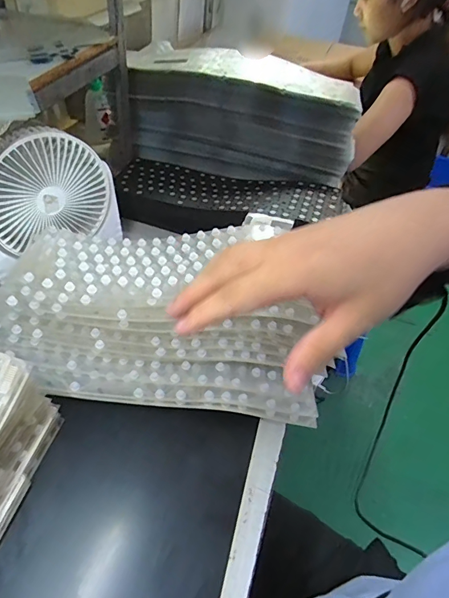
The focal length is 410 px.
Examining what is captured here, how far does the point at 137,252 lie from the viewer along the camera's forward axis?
0.514 metres

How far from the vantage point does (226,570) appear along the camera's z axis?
355mm

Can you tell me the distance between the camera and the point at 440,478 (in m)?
1.328

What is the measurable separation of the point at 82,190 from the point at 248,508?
0.450 metres

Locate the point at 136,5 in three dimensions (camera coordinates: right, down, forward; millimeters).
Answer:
(-252, -829, 1188)

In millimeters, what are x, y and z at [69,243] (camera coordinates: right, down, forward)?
(-193, -69, 500)

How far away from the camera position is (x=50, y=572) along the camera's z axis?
1.103ft

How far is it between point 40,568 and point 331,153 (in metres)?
0.727

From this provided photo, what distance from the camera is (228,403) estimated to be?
455 millimetres

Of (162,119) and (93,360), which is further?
(162,119)

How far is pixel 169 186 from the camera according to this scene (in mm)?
711

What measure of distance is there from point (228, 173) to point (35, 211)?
41.9 cm

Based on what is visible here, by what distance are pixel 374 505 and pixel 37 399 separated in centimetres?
122.4

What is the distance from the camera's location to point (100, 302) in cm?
45.0

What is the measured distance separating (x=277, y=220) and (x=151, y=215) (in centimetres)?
22.2

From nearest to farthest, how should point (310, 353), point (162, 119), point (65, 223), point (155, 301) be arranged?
1. point (310, 353)
2. point (155, 301)
3. point (65, 223)
4. point (162, 119)

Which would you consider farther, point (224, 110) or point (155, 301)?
point (224, 110)

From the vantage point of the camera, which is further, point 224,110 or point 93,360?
point 224,110

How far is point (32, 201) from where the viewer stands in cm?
50.6

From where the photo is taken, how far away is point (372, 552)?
1.940 ft

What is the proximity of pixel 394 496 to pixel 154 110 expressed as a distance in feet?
4.202

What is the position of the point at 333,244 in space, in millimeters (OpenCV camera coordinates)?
(61, -30, 238)

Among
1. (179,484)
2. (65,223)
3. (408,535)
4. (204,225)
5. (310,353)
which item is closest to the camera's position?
(310,353)
